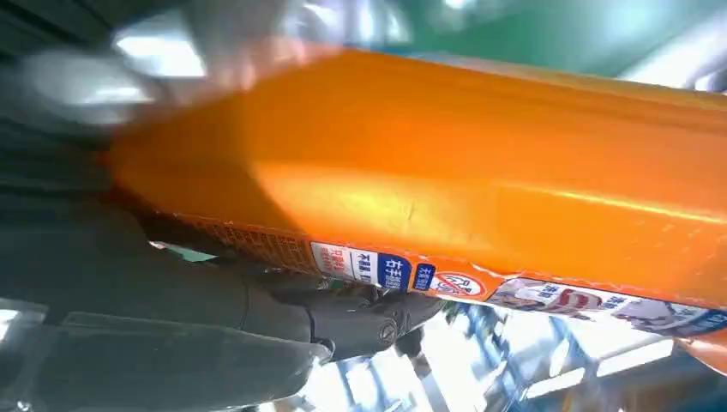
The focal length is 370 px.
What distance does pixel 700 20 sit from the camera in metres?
0.513

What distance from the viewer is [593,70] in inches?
21.04

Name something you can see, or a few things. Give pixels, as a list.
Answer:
- bottle (479, 180)
